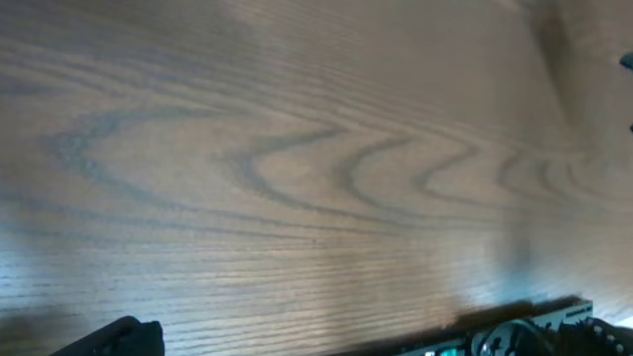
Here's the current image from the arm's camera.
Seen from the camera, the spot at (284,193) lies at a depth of 36 cm.
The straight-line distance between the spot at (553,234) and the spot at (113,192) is 55 cm.
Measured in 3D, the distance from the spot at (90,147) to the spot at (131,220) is 5 cm.
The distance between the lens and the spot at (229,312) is 33 cm.
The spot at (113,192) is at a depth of 29 cm.
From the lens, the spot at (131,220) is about 30 cm away.
